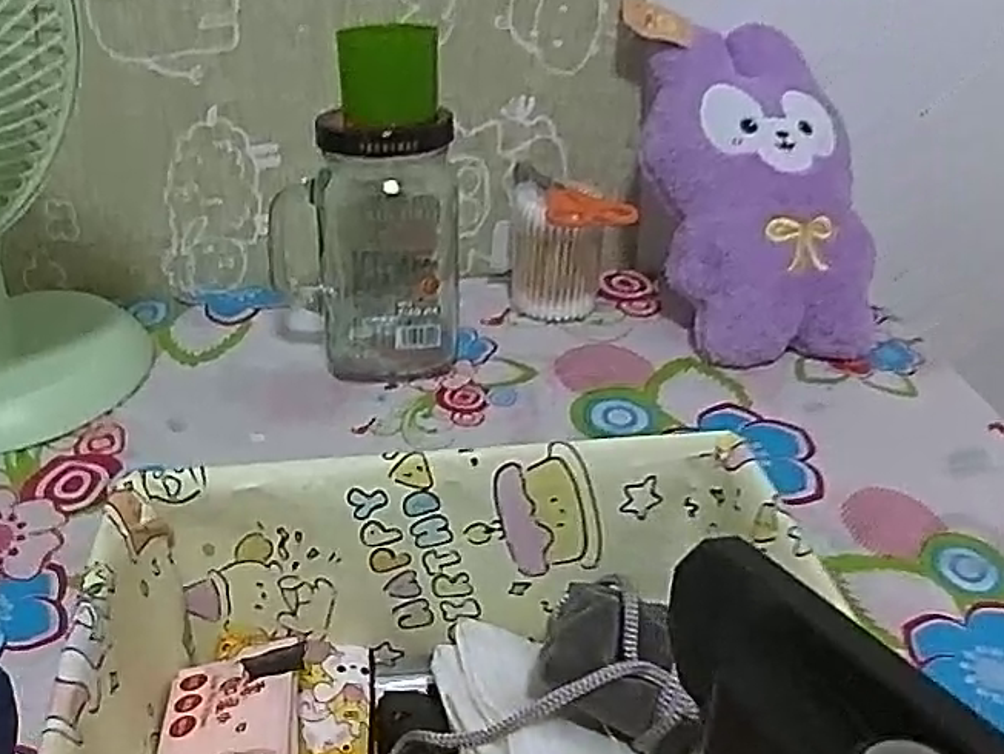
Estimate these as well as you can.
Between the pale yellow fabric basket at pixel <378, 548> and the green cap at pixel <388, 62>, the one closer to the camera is the pale yellow fabric basket.
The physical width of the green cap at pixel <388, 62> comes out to 0.049m.
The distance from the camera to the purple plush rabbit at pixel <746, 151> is 0.514m.
